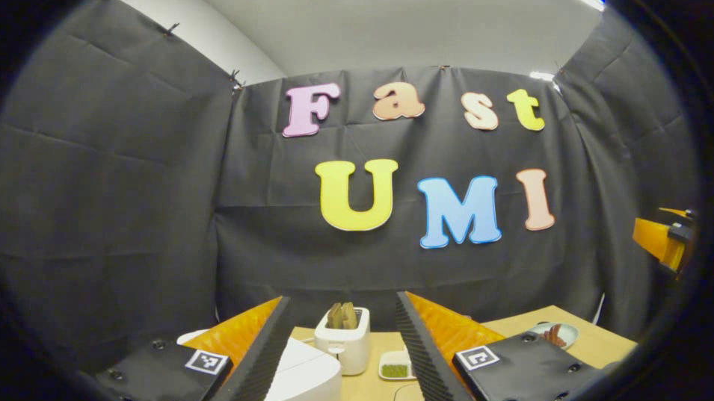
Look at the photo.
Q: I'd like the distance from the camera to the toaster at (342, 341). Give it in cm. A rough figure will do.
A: 50 centimeters.
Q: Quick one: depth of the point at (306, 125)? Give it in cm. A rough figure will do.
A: Depth: 112 centimeters.
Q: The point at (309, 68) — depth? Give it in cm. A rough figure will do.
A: 274 centimeters, roughly.
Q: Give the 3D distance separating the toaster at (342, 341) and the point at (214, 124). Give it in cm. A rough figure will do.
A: My estimate is 129 centimeters.
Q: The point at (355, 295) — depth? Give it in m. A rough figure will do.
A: The point at (355, 295) sits about 0.91 meters away.
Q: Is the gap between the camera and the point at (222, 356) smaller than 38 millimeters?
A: no
